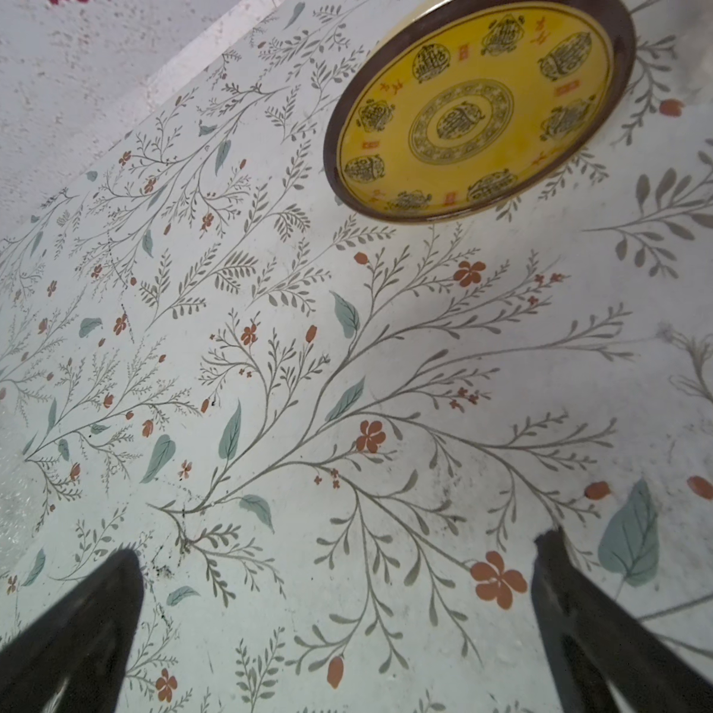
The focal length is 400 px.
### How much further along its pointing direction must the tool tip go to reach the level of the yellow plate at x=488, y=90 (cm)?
About 15.2 centimetres, forward only.

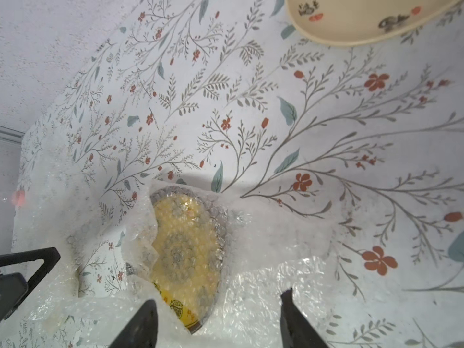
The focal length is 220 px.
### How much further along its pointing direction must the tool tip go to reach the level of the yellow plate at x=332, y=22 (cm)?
About 17.5 centimetres, forward only.

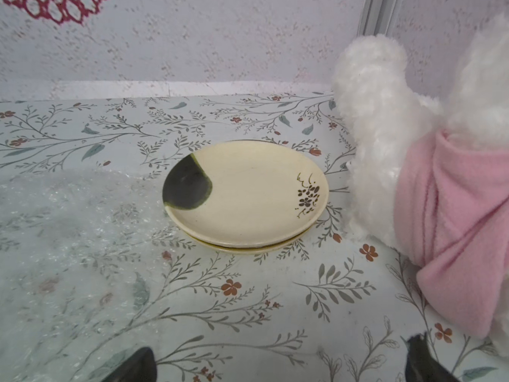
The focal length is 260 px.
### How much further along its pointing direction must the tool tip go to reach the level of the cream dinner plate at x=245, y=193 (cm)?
About 19.3 centimetres, forward only.

